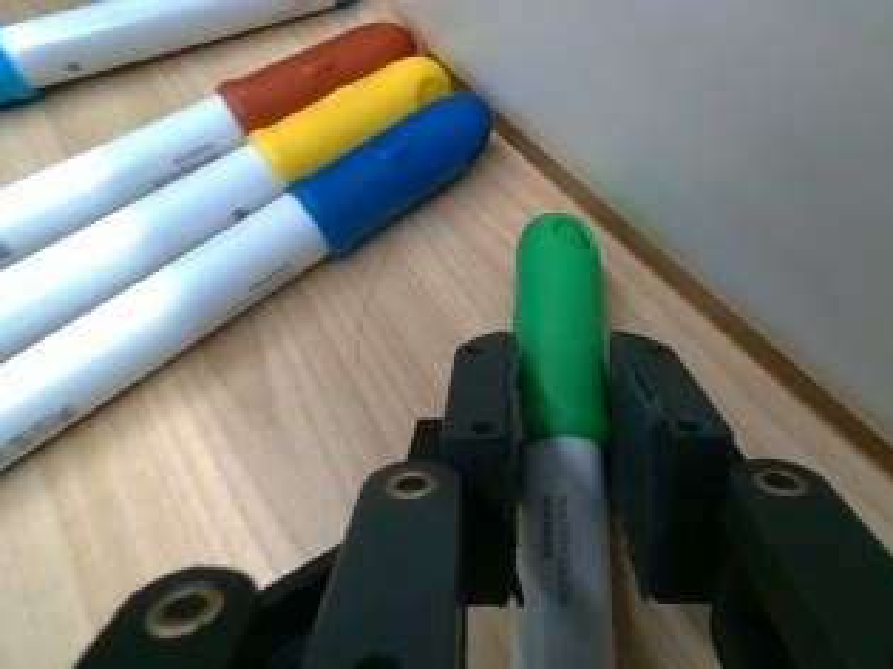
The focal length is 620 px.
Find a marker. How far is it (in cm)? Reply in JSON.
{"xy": [7, 412], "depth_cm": 10.5}
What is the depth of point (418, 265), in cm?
13.3
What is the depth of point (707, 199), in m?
0.098
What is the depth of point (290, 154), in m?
0.130
